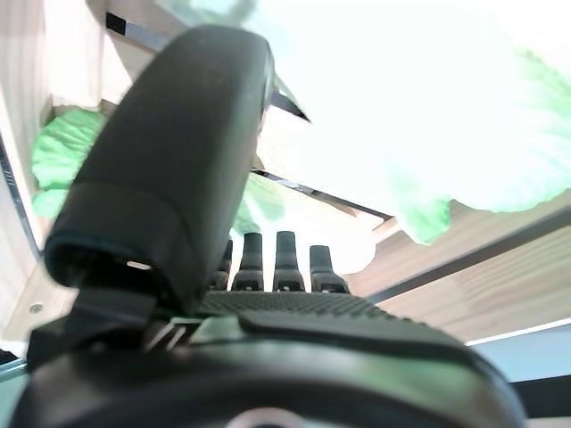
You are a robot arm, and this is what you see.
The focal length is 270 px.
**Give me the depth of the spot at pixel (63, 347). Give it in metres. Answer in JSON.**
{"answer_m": 0.049}

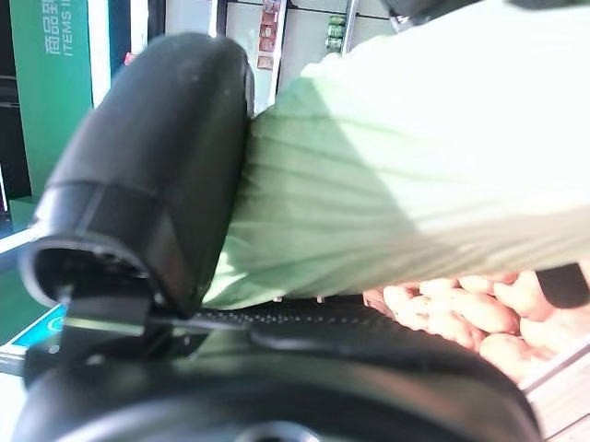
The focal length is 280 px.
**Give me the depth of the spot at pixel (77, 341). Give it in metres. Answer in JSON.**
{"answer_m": 0.051}

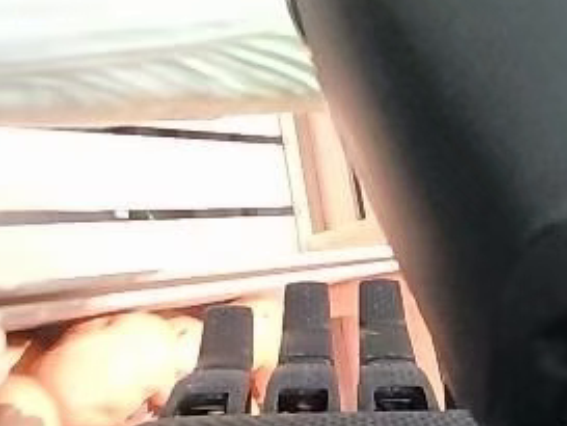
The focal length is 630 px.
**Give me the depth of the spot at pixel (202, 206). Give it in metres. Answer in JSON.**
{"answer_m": 0.546}

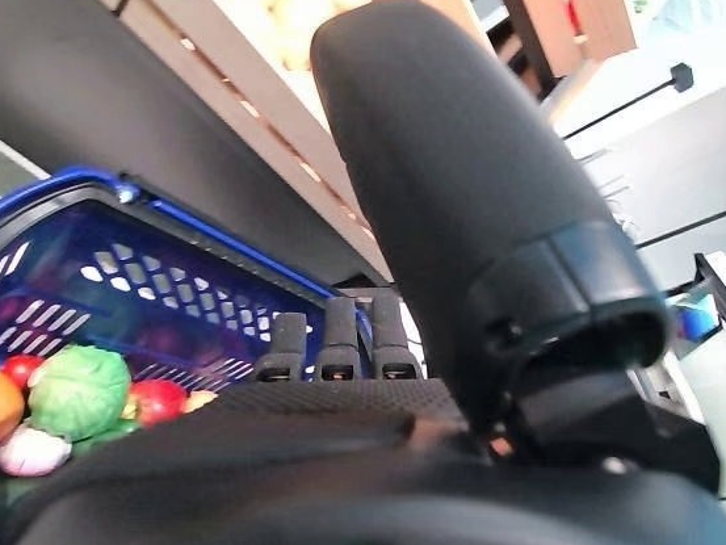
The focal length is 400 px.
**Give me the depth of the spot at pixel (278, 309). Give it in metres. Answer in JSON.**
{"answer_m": 0.503}

